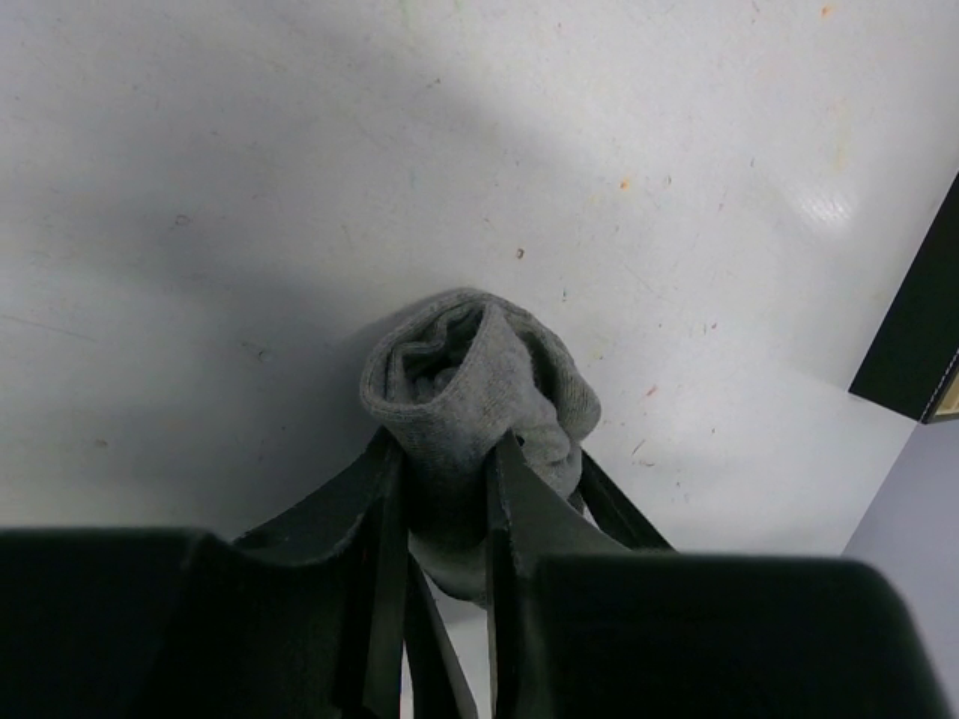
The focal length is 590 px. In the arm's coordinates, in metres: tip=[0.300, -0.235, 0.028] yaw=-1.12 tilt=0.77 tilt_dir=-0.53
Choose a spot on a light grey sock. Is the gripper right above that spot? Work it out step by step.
Light grey sock: pixel (471, 370)
Going straight down, the gripper lands at: (411, 400)
Offset right in the image ≈ -0.002 m
Offset up in the image ≈ 0.023 m
Image right, in the arm's axes = (cos(yaw), sin(yaw)) = (cos(-1.12), sin(-1.12)) = (0.436, -0.900)
Image up, in the arm's axes = (-sin(yaw), cos(yaw)) = (0.900, 0.436)
Move = offset right × image right + offset up × image up = -0.002 × (0.436, -0.900) + 0.023 × (0.900, 0.436) = (0.020, 0.012) m
Target = tip + move = (0.300, -0.235) + (0.020, 0.012) = (0.320, -0.223) m
Length of the move = √(0.020² + 0.012²) = 0.023 m
Lined up (within 0.02 m)? 0.023 ≥ 0.02, so no
